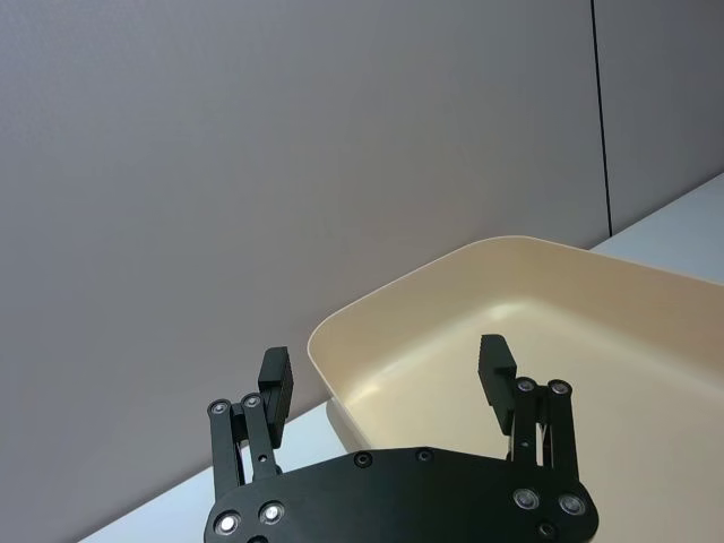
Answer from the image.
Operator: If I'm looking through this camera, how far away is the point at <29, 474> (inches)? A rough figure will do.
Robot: The camera is 12 inches from the point at <29, 474>.
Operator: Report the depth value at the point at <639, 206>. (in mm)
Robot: Somewhere near 582 millimeters.
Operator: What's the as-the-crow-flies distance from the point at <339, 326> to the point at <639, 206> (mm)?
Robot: Around 453 millimeters, point to point.
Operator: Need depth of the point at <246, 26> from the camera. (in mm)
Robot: The camera is 303 millimeters from the point at <246, 26>.
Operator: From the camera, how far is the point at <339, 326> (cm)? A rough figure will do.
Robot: Somewhere near 39 centimeters.
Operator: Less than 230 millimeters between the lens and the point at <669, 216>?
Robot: No
